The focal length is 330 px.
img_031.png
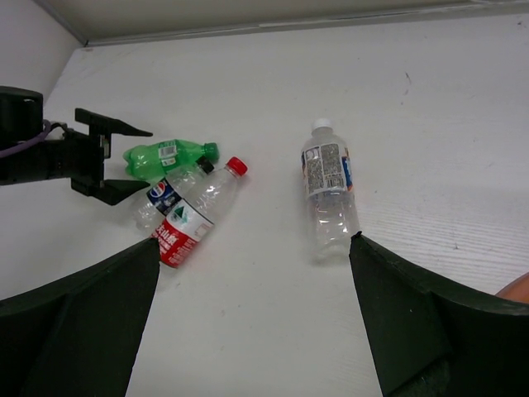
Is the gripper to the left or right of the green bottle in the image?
right
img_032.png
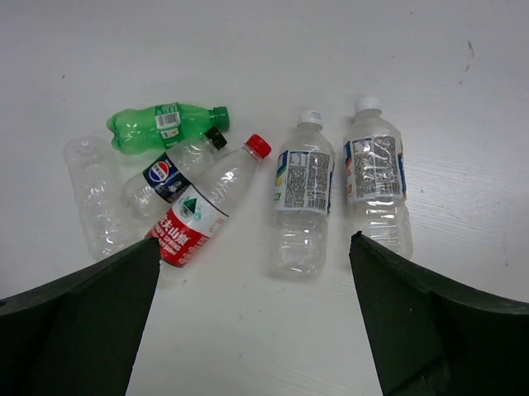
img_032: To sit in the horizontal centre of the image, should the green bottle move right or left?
right
